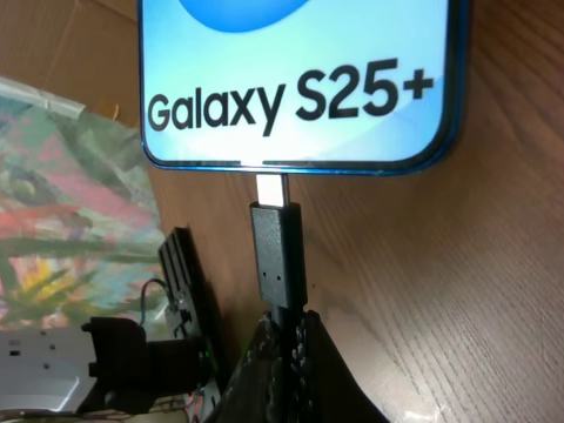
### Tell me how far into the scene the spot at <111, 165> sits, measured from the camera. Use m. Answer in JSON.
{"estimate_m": 0.910}

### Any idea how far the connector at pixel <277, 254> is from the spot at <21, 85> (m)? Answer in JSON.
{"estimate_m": 0.822}

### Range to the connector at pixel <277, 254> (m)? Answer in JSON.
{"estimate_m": 0.090}

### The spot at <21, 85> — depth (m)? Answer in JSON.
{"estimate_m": 0.703}

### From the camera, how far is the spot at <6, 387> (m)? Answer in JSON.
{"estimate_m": 0.298}

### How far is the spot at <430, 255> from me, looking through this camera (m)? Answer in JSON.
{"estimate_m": 0.316}

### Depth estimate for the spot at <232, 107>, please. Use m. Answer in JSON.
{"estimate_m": 0.082}

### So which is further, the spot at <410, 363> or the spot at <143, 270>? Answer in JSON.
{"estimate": "spot at <143, 270>"}

